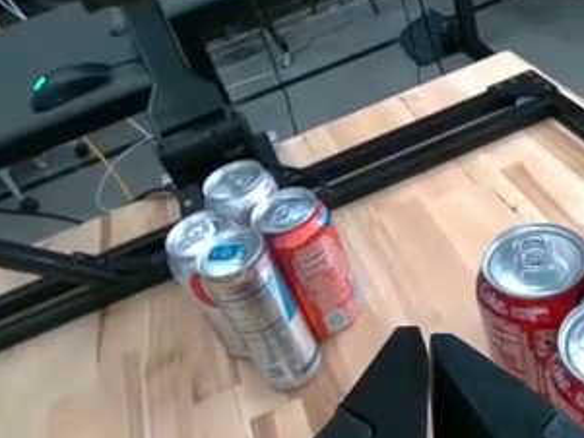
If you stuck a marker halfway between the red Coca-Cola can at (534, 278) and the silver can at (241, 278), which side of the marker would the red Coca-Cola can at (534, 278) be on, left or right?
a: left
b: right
b
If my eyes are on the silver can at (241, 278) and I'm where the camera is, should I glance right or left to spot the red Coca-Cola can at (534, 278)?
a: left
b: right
b
